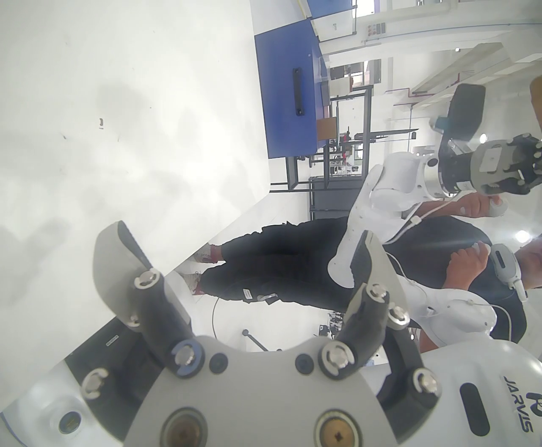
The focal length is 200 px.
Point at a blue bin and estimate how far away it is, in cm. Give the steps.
Position in the image: (287, 106)
Endpoints: (287, 25), (302, 155)
Size in pixels = √((302 - 287)² + (155 - 25)²) = 131 px
Actual size ≈ 40.4 cm
Depth = focal length · actual size / size in pixels = 200 · 40.4 / 131 = 61.7 cm
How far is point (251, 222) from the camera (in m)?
2.173
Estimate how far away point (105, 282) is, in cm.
7.3
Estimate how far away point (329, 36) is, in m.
4.617
